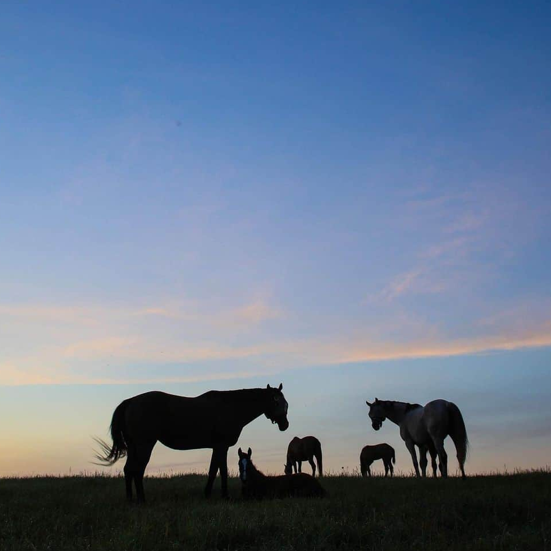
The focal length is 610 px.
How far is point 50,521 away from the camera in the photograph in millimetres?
10092

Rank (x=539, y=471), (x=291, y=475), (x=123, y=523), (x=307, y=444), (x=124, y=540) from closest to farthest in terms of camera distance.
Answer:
(x=124, y=540)
(x=123, y=523)
(x=291, y=475)
(x=539, y=471)
(x=307, y=444)

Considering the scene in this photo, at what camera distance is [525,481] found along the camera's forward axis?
16.0 m

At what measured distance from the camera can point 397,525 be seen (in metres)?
9.27

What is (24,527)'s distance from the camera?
944cm

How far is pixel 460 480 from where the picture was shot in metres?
17.0

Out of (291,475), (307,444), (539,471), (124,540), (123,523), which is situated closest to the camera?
(124,540)

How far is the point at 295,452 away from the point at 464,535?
15418 mm

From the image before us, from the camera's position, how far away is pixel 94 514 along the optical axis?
35.6ft

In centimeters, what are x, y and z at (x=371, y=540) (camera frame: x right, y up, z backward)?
(133, -372, -848)

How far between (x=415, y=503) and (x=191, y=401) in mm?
5945

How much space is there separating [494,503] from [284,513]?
404 centimetres

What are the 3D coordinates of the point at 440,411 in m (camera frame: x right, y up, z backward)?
(5.25, -4.35, -19.26)

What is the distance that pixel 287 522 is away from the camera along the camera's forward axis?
9.21 meters

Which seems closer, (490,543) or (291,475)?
(490,543)

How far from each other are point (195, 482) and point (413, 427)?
7.78 m

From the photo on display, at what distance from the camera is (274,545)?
322 inches

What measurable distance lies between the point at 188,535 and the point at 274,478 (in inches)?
223

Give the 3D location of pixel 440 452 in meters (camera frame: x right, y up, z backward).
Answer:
(5.23, -5.62, -19.18)

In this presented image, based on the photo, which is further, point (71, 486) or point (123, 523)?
point (71, 486)

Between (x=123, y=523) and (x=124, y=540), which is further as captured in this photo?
(x=123, y=523)

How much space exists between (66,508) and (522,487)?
9936 millimetres

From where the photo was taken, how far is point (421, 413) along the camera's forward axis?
2084 cm
